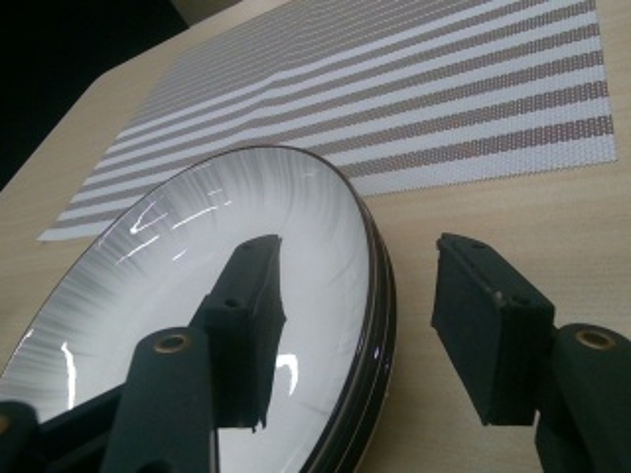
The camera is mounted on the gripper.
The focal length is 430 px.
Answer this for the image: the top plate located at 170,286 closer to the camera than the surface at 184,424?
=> Nope
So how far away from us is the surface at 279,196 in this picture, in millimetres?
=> It's about 195 mm away.
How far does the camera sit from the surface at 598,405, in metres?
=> The camera is 0.054 m from the surface at 598,405.
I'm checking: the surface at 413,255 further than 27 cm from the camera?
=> Nope
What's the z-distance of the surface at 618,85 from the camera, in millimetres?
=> Roughly 181 mm from the viewpoint.
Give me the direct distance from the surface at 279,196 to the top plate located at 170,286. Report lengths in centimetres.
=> roughly 8.0 cm
